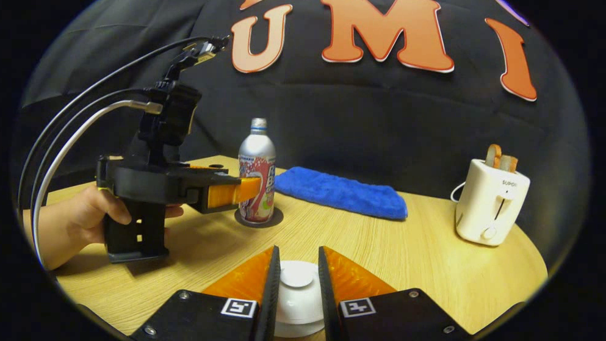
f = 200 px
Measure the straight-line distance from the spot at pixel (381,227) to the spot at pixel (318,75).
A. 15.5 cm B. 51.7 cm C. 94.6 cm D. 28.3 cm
B
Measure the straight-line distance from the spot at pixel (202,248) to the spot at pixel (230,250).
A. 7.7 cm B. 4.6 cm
B
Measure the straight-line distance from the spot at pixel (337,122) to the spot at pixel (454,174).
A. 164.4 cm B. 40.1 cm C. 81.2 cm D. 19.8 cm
B
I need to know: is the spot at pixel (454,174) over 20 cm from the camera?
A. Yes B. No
A
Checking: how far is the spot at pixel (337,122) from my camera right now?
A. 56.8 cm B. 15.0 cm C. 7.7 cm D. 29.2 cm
A
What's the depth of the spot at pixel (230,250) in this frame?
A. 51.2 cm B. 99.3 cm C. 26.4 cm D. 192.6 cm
C
